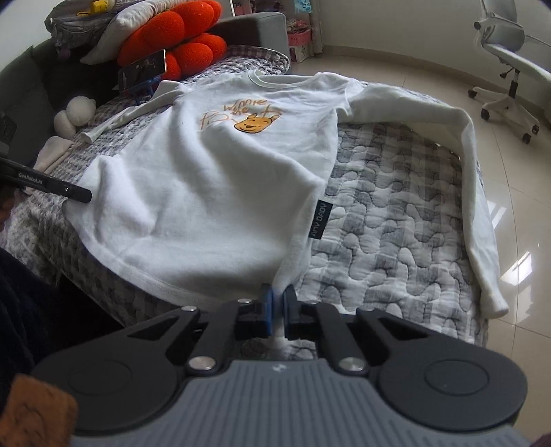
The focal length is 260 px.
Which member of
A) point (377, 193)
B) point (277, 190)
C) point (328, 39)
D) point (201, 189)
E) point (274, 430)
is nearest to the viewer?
point (274, 430)

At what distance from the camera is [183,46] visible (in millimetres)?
591

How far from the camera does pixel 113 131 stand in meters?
0.491

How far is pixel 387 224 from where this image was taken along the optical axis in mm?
204

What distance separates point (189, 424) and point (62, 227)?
40.0 centimetres

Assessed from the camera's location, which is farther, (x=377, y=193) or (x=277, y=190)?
(x=377, y=193)

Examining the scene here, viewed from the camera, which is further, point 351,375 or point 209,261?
point 209,261

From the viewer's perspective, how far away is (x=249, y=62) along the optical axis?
678 mm

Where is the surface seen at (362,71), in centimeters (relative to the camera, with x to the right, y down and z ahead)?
(61.6, -113.4, 152.2)

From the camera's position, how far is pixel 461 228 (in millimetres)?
189

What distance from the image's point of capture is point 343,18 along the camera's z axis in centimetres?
153.4

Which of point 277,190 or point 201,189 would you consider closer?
point 277,190

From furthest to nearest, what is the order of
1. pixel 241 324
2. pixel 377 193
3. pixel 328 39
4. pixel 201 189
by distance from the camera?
1. pixel 328 39
2. pixel 201 189
3. pixel 377 193
4. pixel 241 324

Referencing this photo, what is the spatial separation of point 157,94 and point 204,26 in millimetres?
321

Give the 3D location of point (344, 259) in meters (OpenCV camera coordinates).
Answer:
(0.052, 0.024, 0.190)

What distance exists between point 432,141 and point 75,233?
0.485 m

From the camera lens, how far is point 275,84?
1.332 ft

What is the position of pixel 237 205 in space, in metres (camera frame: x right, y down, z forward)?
(-0.035, -0.021, 0.230)

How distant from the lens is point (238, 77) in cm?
43.0

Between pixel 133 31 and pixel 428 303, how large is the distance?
899 millimetres

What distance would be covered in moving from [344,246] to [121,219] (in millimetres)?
231

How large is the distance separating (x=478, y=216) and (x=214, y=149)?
0.305m

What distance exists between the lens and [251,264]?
16.9 centimetres
